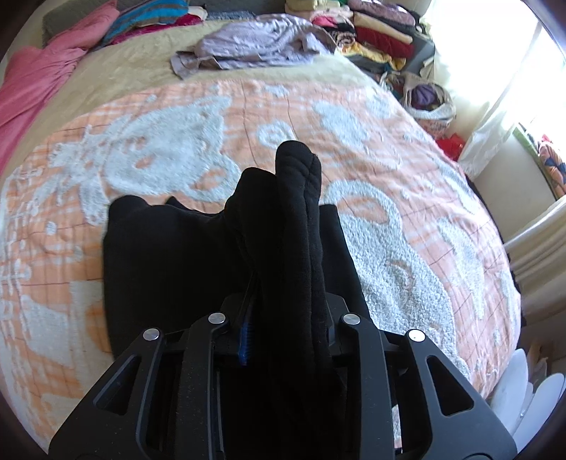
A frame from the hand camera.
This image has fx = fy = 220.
Input: Can you measure the surface at (417, 102) to the lilac garment at (258, 46)?
Output: 106.7 cm
Input: Distance of the surface at (330, 110) from camera < 20 cm?
Output: No
Input: Verify: the lilac garment at (258, 46) has smaller depth from the camera than the basket at (430, 102).
Output: Yes
Input: Is the surface at (224, 345) or is the surface at (126, 122) the farther one from the camera?
Output: The surface at (126, 122)
Input: Distance of the surface at (164, 151) relative to the basket at (430, 102)?
Output: 146.0 cm
Input: Is the surface at (164, 151) located more distant from the camera compared to the surface at (306, 118)?
Output: No
Input: Depth estimate for the surface at (417, 102), please.
Output: 98.1 cm
